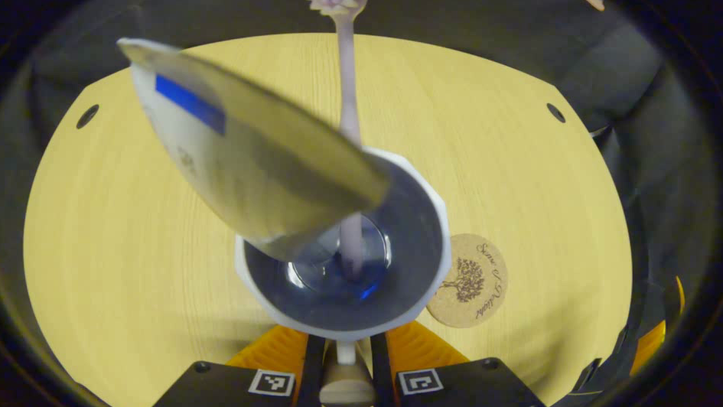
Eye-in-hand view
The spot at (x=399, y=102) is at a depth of 29.2 centimetres.
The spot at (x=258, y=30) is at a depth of 29.4 centimetres.
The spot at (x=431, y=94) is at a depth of 31.2 centimetres.
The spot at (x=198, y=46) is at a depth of 28.1 centimetres.
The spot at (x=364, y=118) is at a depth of 26.9 centimetres.
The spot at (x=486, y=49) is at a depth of 35.8 centimetres.
